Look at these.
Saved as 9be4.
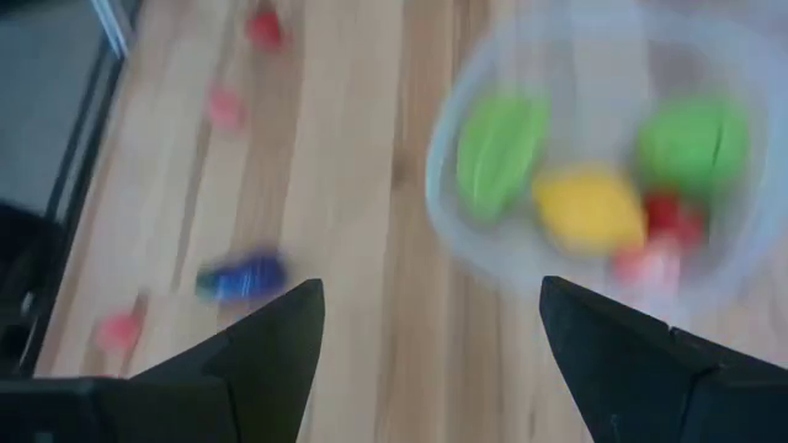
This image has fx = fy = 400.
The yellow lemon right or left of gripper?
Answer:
right
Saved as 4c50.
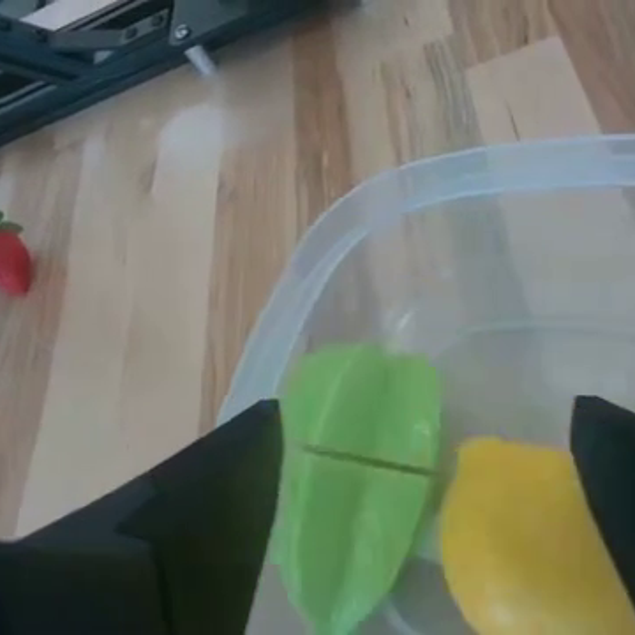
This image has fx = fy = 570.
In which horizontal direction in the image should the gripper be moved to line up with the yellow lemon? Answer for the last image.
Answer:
right
